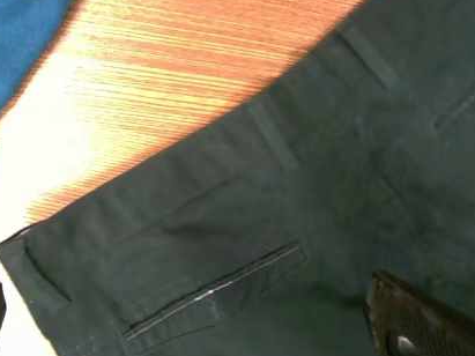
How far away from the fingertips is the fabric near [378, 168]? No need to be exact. Approximately 8 in.
